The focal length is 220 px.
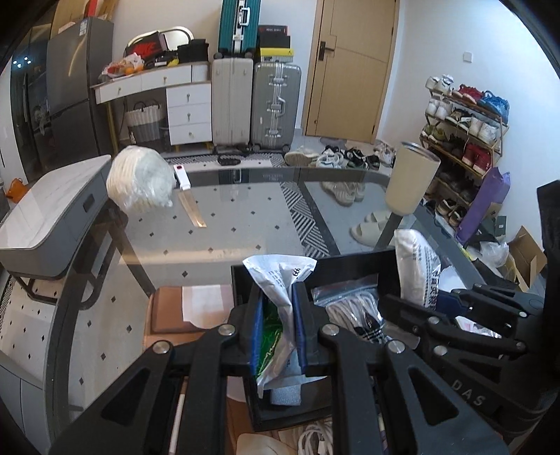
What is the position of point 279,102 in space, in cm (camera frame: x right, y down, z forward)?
(0.9, -94.6, 135.4)

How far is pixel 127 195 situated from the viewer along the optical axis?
25.6 cm

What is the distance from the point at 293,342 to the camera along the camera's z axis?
98 mm

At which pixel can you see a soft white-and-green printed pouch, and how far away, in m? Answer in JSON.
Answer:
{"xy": [277, 277], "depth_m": 0.110}

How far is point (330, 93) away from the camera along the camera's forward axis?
1.777 meters

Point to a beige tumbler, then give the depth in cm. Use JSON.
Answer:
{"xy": [411, 182], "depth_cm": 31.4}

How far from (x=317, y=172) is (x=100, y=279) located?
2.894ft

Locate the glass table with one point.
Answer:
(245, 224)

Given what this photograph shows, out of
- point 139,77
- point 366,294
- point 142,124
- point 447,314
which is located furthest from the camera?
point 142,124

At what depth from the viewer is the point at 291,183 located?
0.423 m

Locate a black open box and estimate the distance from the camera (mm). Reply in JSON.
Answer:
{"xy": [242, 277], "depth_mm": 160}

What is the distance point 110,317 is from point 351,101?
2522 millimetres

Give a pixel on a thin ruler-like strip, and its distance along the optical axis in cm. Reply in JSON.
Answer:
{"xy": [191, 208], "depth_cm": 32.7}

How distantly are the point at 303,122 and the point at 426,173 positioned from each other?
6.439ft

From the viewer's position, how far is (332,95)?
5.855ft

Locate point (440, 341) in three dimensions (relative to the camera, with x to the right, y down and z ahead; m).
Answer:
(0.083, 0.055, 0.076)

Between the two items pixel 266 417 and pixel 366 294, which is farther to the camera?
pixel 366 294

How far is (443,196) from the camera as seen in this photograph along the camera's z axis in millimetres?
1287

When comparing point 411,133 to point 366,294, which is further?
point 411,133

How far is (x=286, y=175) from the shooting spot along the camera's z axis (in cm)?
44.1

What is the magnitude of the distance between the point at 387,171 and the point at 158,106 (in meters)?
1.888

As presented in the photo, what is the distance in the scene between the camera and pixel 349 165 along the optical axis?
1435 millimetres
